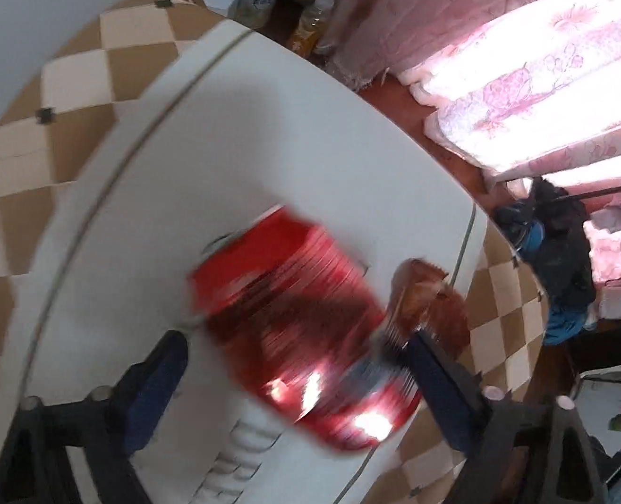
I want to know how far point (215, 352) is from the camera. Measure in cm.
It's 13.0 cm away.
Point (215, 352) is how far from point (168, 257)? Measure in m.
~0.051 m
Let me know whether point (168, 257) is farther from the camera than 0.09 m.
Yes.
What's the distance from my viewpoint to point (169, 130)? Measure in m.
About 0.128 m from the camera.
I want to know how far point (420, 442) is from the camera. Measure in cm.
Approximately 17.2 cm.
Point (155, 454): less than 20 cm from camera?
Yes.
